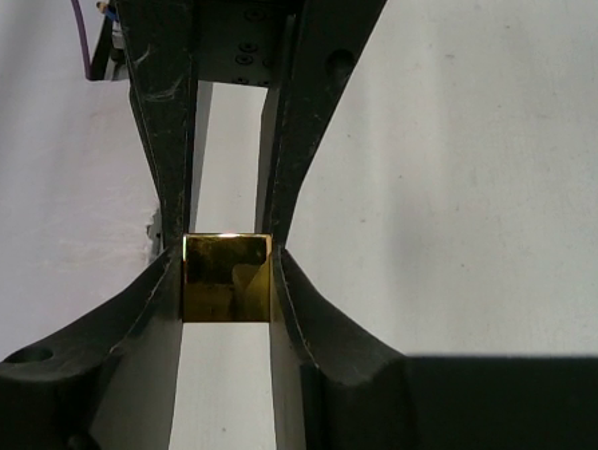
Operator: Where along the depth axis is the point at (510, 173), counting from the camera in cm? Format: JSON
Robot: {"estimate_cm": 35.3}
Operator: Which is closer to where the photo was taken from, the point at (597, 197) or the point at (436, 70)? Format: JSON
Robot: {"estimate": "point at (597, 197)"}
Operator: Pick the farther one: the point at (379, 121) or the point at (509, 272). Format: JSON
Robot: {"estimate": "point at (379, 121)"}
